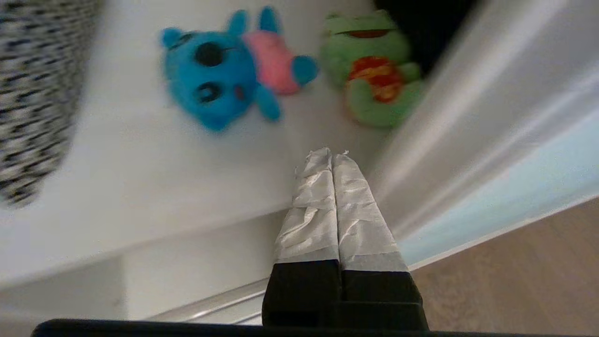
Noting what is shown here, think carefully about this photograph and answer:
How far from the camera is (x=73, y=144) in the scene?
356 millimetres

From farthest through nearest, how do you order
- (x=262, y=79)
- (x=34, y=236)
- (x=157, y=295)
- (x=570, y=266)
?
(x=570, y=266) → (x=157, y=295) → (x=262, y=79) → (x=34, y=236)

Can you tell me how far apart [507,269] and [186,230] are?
0.99 metres

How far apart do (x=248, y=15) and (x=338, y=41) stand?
0.577ft

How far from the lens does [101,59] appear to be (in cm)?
43.6

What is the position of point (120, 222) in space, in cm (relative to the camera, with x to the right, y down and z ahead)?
(-18.4, 5.2, 31.3)

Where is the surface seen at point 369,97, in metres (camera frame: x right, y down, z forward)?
(0.091, -0.097, 0.395)

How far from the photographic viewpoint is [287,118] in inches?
16.51

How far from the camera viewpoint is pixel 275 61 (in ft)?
1.31

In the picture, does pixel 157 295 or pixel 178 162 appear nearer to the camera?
pixel 178 162

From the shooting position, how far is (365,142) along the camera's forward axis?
41.4 centimetres

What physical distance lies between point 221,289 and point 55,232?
457 mm

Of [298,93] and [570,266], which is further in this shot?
[570,266]

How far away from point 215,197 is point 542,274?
1.06m

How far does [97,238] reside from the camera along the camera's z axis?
11.86 inches

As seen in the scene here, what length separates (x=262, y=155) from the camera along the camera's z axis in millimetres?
382

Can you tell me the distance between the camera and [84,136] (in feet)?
1.20
